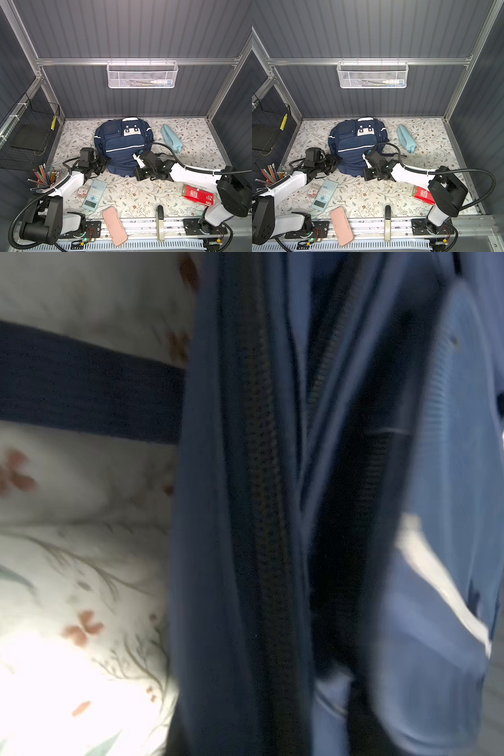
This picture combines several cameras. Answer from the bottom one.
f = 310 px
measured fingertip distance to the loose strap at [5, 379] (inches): 5
